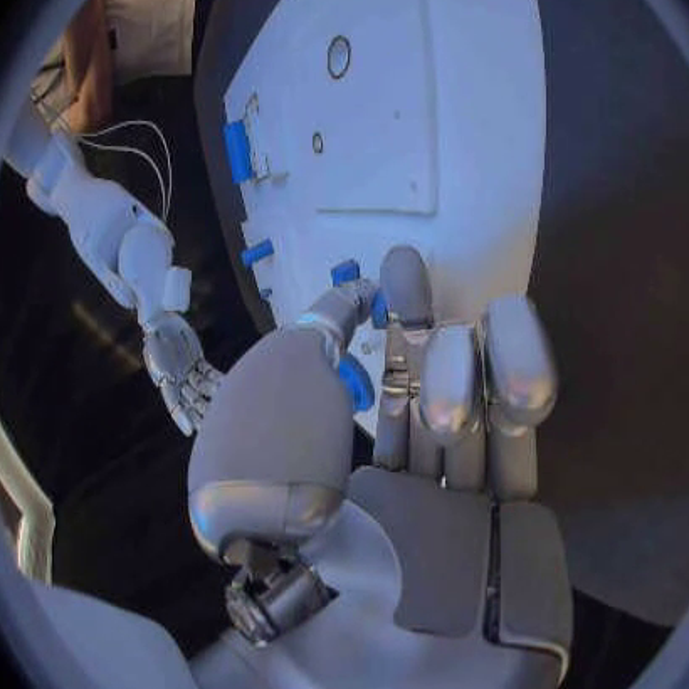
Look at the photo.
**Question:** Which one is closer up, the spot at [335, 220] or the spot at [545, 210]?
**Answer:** The spot at [545, 210]

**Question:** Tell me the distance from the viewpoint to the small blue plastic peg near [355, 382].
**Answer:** 22.8 cm

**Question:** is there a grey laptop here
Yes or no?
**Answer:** No

